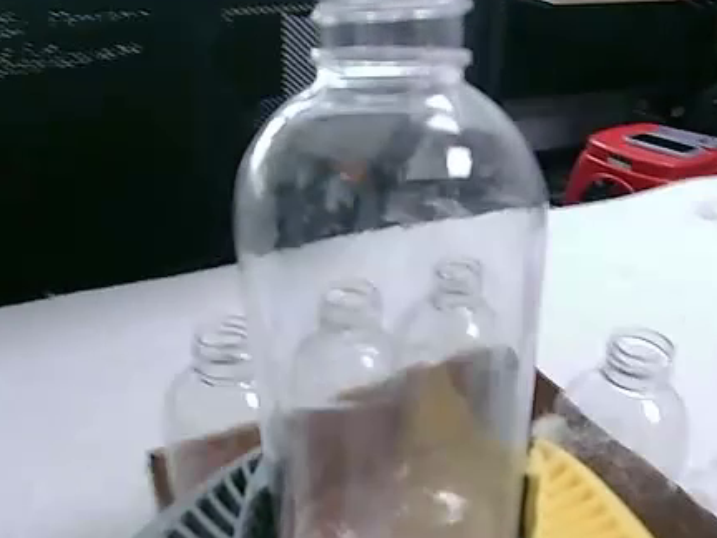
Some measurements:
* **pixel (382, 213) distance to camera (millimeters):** 100
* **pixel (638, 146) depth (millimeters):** 1662
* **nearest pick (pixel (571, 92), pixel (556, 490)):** pixel (556, 490)
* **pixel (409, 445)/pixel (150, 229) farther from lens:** pixel (150, 229)
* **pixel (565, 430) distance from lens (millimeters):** 225
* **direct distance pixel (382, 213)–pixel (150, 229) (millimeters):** 552
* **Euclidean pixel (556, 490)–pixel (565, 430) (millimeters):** 115
